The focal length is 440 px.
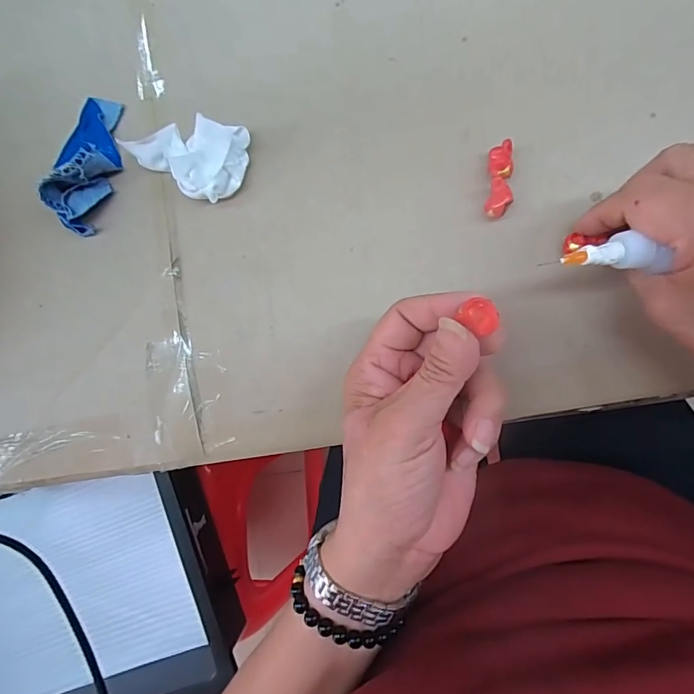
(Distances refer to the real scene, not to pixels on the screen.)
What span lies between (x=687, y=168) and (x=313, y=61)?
0.215m

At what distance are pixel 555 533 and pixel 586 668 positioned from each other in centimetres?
8.4

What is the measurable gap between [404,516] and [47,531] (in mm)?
526

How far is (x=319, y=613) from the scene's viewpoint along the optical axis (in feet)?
0.735

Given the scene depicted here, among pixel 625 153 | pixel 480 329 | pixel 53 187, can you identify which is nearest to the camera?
pixel 480 329

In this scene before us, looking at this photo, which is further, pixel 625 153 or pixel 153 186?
pixel 153 186

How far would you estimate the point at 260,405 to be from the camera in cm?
28.0

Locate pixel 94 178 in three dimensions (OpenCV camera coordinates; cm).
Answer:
(-16.8, -11.2, 29.6)

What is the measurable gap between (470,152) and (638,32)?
110 millimetres

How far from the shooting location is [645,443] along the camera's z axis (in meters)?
0.406

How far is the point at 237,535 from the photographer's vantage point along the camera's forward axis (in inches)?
23.67

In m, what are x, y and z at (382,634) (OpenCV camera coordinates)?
(0.019, 0.150, 0.231)

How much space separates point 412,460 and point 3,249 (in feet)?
1.025

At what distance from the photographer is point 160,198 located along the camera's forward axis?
0.964 feet

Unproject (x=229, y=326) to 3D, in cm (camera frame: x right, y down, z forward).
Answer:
(-7.4, -1.3, 28.0)

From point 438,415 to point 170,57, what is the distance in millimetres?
292

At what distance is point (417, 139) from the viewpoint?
26.5 cm

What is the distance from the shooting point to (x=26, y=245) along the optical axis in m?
0.304

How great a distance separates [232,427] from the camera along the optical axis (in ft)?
0.931

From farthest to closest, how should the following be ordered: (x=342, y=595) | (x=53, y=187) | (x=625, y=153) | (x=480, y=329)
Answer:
(x=53, y=187) → (x=625, y=153) → (x=342, y=595) → (x=480, y=329)

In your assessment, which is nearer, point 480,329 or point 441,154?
point 480,329

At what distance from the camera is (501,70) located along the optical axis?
262mm

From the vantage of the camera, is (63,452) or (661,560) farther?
(63,452)
